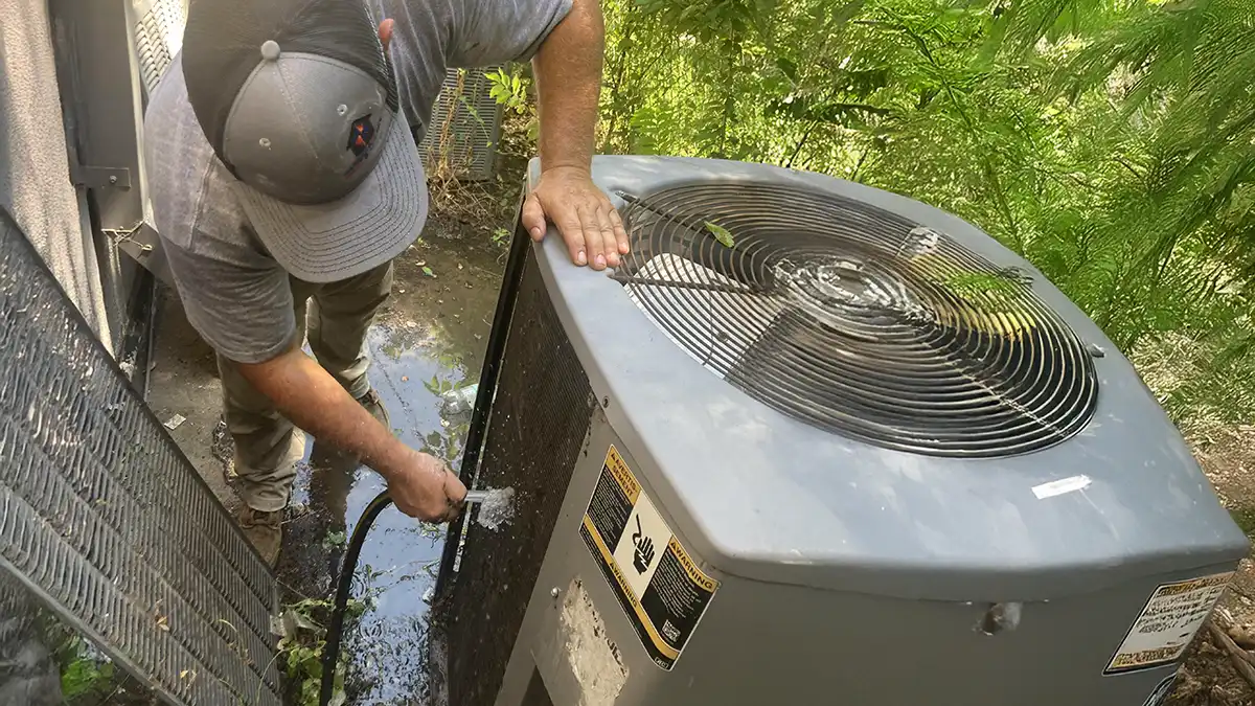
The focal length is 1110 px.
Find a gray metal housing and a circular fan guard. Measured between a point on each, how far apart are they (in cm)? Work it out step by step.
Gray metal housing: at (870, 488), depth ≈ 104.6 cm
Circular fan guard: at (854, 318), depth ≈ 127.4 cm
Gap across the image ≈ 17.1 cm
Depth gap = 127.4 - 104.6 = 22.8 cm
Distance = sqrt(gap across the image^2 + depth gap^2) = sqrt(17.1^2 + 22.8^2) = 28.5 cm
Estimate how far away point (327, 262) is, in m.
1.367
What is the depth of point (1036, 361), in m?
1.286
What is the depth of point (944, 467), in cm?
109.2
